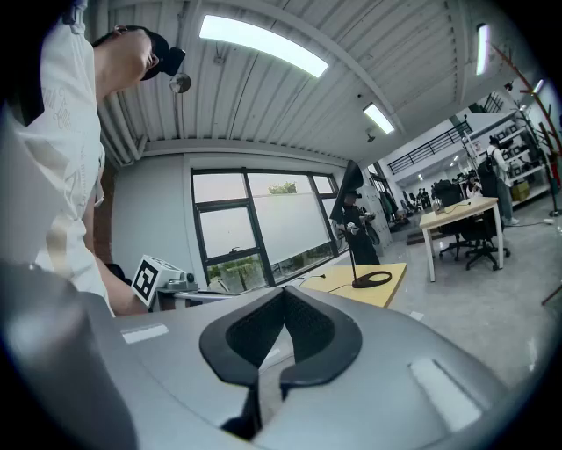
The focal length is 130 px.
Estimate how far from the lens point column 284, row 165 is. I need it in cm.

Looks like 272.0 cm.

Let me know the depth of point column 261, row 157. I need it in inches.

Roughly 90.5 in from the viewpoint.

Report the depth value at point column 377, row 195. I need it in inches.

132.6 in, roughly.

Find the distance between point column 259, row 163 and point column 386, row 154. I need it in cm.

About 381.5 cm.

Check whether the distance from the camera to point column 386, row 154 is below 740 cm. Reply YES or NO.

YES

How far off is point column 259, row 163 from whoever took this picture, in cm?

The camera is 242.2 cm from point column 259, row 163.

